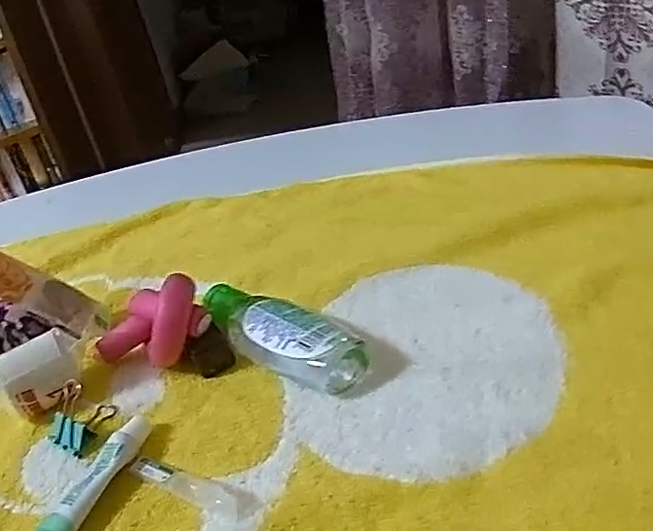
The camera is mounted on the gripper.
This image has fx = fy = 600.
the point at column 646, row 348 camera range (mm): 254
est. distance the point at column 531, row 135 to the point at column 263, row 282 (mm): 291
nearest to cam (the point at column 130, row 113|the point at column 531, row 135): point at column 531, row 135
the point at column 583, row 116 camera depth (mm): 534
dist the point at column 169, row 48 to the point at column 130, row 113 (mm): 1699
